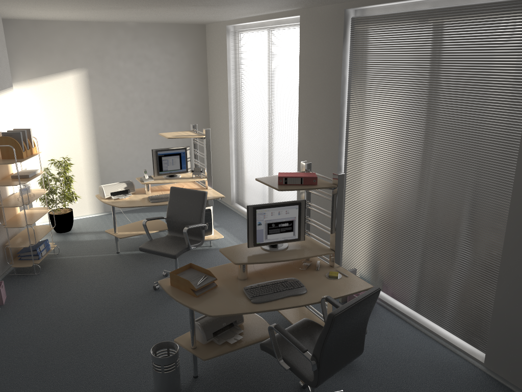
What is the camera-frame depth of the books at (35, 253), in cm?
565.2
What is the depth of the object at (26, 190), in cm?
542.2
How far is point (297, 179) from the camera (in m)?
3.78
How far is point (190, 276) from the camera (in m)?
3.57
